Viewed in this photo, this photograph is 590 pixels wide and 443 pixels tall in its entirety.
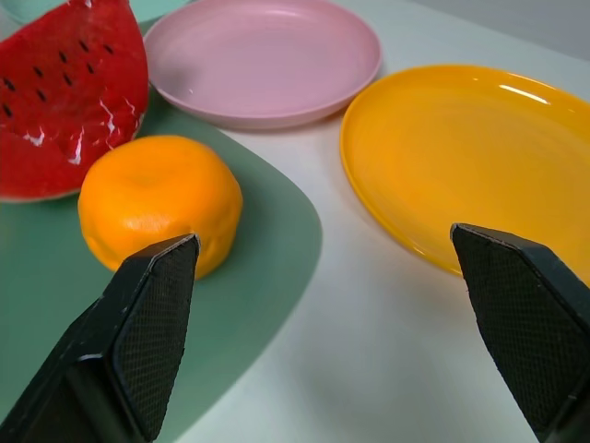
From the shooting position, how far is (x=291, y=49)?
1.088ft

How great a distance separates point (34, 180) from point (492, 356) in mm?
215

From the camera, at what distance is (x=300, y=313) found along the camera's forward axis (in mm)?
184

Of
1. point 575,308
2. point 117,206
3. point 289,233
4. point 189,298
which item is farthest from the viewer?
point 289,233

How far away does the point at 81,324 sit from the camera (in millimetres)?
60

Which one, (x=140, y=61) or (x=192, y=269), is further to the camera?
(x=140, y=61)

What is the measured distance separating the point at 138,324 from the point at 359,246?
0.161 m

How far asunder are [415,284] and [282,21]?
0.947ft

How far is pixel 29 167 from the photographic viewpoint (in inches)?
7.33

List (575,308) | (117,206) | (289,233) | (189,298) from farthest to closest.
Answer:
(289,233) > (117,206) > (189,298) > (575,308)

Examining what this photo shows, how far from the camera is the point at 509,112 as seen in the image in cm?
28.6

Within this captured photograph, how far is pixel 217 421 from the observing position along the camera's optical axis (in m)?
0.153

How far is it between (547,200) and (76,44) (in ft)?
0.984

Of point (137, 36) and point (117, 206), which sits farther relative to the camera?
point (137, 36)

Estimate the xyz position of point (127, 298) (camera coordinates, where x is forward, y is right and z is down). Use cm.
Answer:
(6.4, -2.9, 1.4)

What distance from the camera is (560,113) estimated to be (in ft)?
0.920

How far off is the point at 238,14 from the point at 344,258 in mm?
281

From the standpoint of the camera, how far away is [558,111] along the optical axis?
0.282 m

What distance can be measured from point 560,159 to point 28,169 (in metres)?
0.334

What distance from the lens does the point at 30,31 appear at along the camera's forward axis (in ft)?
0.607

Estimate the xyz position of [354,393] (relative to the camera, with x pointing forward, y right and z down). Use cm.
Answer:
(16.3, 2.9, 7.8)

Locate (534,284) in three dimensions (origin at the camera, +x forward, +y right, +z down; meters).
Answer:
(0.067, 0.045, 0.012)

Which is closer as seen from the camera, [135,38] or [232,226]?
[232,226]
